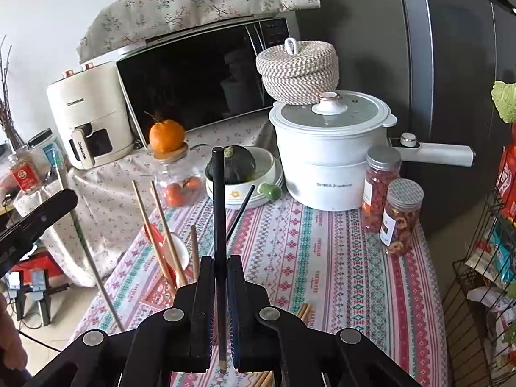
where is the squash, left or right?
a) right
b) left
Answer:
b) left
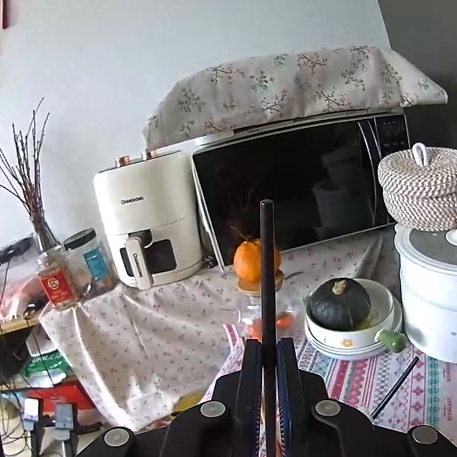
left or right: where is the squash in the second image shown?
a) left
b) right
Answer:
b) right
